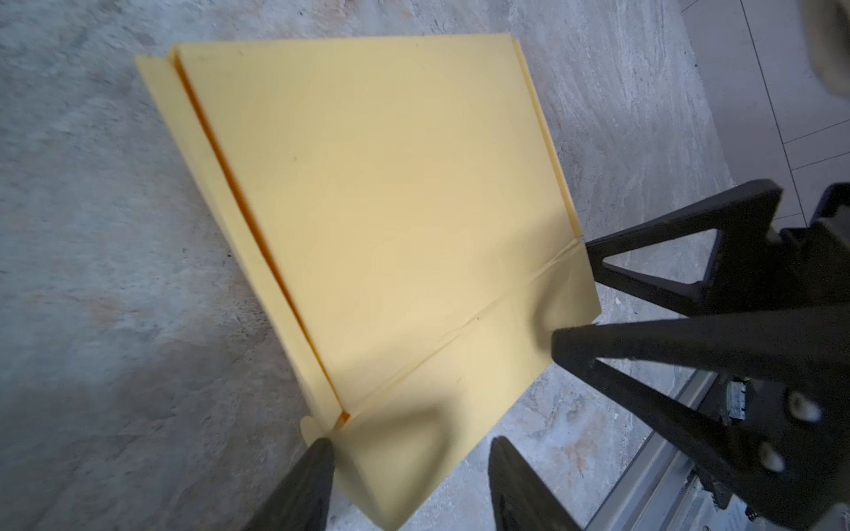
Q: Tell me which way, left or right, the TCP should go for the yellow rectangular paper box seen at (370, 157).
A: left
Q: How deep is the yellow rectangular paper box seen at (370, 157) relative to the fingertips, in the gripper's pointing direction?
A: ~44 mm
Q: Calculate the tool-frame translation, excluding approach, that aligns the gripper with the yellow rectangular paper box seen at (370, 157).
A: 12 mm left, 78 mm up
